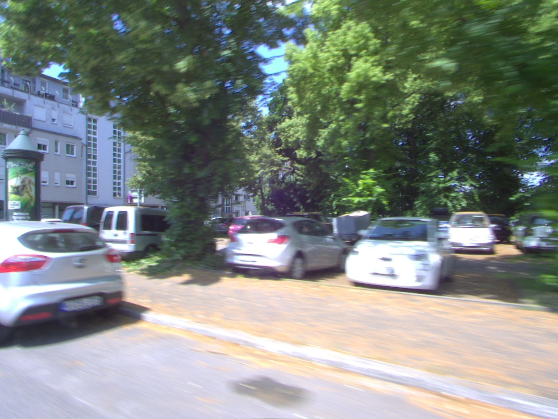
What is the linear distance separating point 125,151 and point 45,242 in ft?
118

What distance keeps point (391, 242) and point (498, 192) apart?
3068 cm

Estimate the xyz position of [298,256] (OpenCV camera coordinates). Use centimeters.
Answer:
(43, 100, 763)

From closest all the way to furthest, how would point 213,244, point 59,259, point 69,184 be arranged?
point 59,259
point 213,244
point 69,184

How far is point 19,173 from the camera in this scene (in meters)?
15.8

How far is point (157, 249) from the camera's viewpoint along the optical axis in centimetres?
1036

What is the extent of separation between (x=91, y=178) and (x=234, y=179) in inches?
1214

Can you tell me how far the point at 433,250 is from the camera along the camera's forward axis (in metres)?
6.46

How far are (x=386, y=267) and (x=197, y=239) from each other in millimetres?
5509

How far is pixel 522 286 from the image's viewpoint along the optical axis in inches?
283

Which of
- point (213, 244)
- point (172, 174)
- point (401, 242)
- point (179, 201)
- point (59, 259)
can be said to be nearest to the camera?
point (59, 259)

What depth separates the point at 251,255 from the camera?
24.6 ft

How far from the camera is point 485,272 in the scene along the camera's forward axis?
9889 mm

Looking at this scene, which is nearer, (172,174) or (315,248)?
(315,248)

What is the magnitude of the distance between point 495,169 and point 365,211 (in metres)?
20.4

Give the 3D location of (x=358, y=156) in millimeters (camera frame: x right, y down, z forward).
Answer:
(4553, -2885, 19799)

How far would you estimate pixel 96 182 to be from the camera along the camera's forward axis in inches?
1403

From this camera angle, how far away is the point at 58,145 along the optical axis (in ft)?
103

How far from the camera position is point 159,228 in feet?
34.5

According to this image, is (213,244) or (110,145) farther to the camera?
(110,145)

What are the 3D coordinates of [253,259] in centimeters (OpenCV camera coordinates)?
(-56, 106, 753)

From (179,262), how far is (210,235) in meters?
1.36

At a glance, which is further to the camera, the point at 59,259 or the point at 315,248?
the point at 315,248
